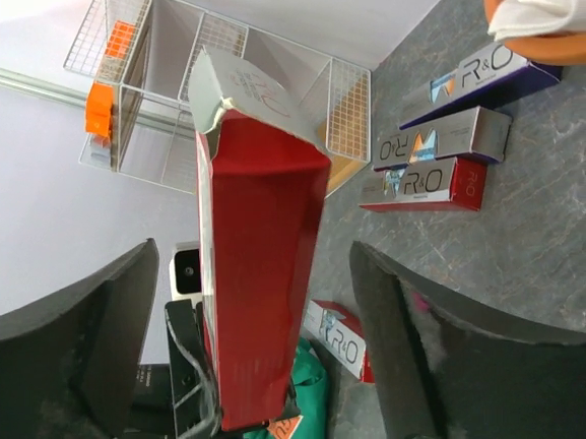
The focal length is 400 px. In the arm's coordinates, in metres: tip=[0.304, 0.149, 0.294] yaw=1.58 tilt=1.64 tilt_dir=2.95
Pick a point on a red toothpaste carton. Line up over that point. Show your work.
Red toothpaste carton: pixel (449, 184)
Going straight down, the gripper lands at: (254, 251)
Offset right in the image ≈ -0.051 m, ignoring height (the point only appears right of the landing spot because of the viewpoint)
Offset up in the image ≈ 0.218 m
Image right, in the arm's axes = (cos(yaw), sin(yaw)) = (cos(1.58), sin(1.58)) = (-0.009, 1.000)
Image up, in the arm's axes = (-sin(yaw), cos(yaw)) = (-1.000, -0.009)
Move = offset right · image right + offset up · image up = -0.051 · (-0.009, 1.000) + 0.218 · (-1.000, -0.009) = (-0.218, -0.053) m
Target = tip + move = (0.304, 0.149) + (-0.218, -0.053) = (0.086, 0.096) m
Distance to move = √((-0.218)² + (-0.053)²) = 0.224 m
Lined up already (within 0.02 m)? 0.224 ≥ 0.02, so no
